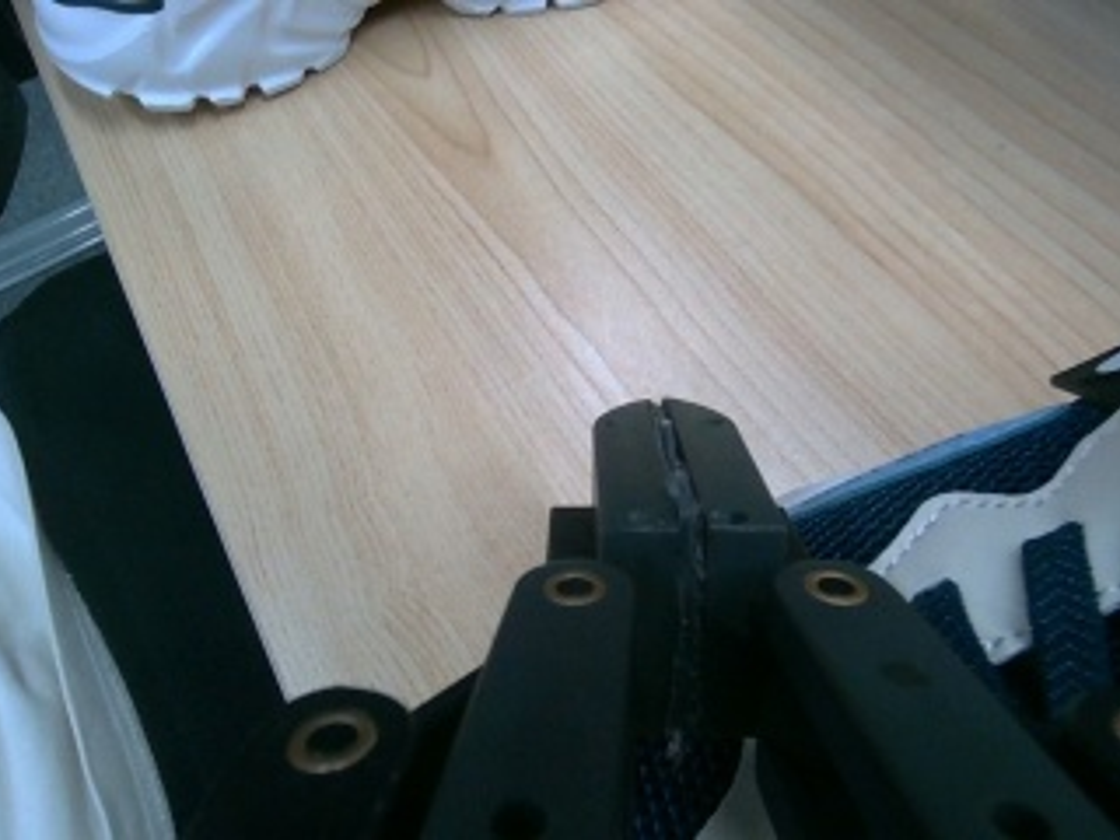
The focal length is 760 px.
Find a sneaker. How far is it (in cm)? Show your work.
Location: (176, 54)
Opposite edges: (54, 56), (341, 56)
Span in the image = 341 - 54 = 287 px
Real span ≈ 7.7 cm
Distance from the camera = focal length × real span / span in the image = 760 × 7.7 / 287 = 20.4 cm
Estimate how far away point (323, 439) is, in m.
0.170
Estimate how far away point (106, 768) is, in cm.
19.6
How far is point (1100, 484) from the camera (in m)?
0.087
